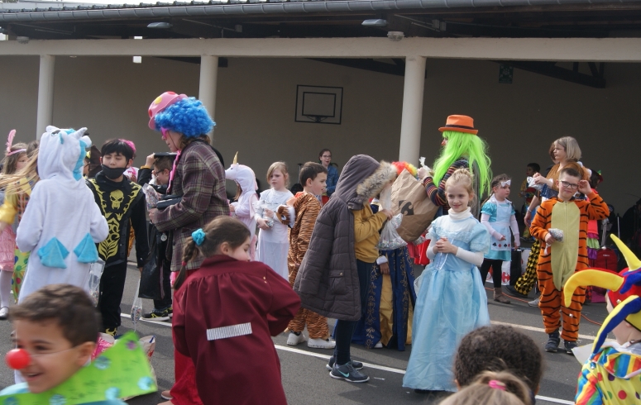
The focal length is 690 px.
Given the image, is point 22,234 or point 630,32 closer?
point 22,234

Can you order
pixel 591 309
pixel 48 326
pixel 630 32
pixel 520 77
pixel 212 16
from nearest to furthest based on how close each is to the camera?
pixel 48 326
pixel 591 309
pixel 212 16
pixel 630 32
pixel 520 77

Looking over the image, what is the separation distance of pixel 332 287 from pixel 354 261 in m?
0.23

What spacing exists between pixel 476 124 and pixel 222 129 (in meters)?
6.63

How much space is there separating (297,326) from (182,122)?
2224 millimetres

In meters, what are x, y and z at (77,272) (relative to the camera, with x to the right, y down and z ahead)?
(-1.44, 0.41, 4.06)

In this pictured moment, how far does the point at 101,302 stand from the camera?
4.86 m

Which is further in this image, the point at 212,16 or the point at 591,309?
the point at 212,16

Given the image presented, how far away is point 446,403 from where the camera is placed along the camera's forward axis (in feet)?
4.85

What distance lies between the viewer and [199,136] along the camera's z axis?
4610mm

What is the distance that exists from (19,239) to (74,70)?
16368 mm

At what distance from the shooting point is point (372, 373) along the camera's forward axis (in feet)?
17.1

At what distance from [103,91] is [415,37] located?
11.3 meters

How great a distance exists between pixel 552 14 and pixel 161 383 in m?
7.75

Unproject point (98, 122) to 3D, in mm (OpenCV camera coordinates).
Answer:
(-6168, -2213, 19047)

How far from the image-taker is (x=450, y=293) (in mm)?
4596

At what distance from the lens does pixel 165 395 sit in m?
4.43

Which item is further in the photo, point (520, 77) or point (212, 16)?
point (520, 77)

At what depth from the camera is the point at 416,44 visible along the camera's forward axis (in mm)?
10344

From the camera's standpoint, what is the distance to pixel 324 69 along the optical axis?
17430 millimetres

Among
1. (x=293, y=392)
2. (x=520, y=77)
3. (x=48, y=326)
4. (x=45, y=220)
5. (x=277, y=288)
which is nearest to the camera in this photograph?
(x=48, y=326)

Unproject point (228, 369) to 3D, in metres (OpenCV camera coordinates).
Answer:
(-0.43, 0.77, 3.19)

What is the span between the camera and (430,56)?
10.4 m
